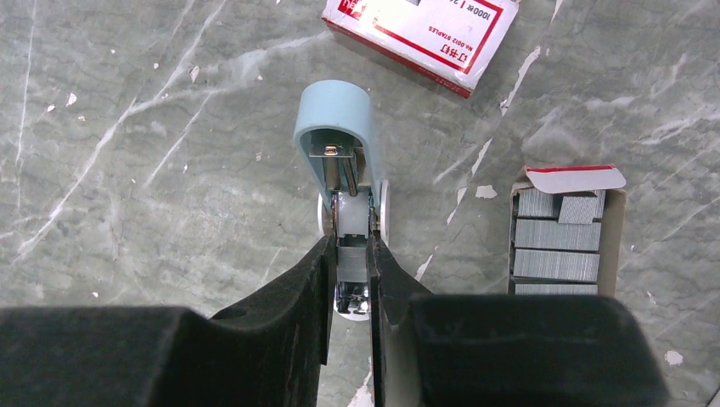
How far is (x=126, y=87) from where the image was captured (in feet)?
0.582

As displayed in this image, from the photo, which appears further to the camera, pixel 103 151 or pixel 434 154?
pixel 103 151

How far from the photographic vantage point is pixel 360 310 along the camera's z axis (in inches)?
6.47

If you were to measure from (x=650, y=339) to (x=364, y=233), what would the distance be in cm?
13.8

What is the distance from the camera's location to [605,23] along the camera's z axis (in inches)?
5.81

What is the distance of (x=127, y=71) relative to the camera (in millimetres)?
176

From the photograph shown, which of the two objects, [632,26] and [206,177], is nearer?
[632,26]

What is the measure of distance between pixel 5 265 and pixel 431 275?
9.10 inches

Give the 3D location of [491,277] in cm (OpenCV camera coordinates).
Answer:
(5.7, 3.5, 16.8)

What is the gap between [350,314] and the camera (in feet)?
0.563

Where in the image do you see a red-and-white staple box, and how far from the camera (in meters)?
(421, 35), 0.142 meters

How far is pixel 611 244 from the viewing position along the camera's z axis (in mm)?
151

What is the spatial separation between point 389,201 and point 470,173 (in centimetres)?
3.8

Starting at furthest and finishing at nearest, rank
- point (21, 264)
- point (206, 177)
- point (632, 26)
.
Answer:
1. point (21, 264)
2. point (206, 177)
3. point (632, 26)

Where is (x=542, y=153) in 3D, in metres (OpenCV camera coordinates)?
(0.075, -0.021, 0.158)

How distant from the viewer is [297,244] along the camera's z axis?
0.178 meters

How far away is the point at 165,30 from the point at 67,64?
0.056m

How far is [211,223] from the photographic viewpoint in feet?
0.597

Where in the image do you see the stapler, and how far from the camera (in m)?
[340,170], 0.124 m
